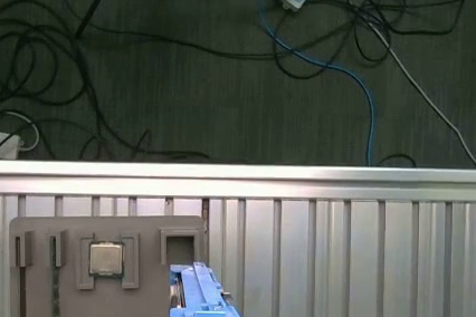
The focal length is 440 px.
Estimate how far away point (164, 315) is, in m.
0.478
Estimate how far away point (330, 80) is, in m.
1.355
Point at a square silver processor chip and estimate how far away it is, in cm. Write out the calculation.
Pixel: (104, 253)
Opposite edges: (89, 259), (123, 259)
Apparent size = 123 - 89 = 34 px
Real size ≈ 3.5 cm
Depth = focal length * real size / apparent size = 440 * 3.5 / 34 = 45.3 cm
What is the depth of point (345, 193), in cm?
49.4
